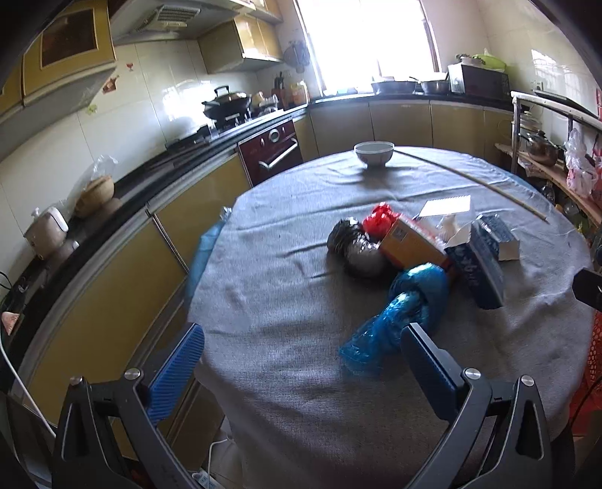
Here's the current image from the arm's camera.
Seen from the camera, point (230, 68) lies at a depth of 120.6 centimeters.
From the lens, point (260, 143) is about 86.7 centimeters away.
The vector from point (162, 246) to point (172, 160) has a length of 45.8 centimeters.
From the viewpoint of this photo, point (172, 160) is 73.5 centimeters away.
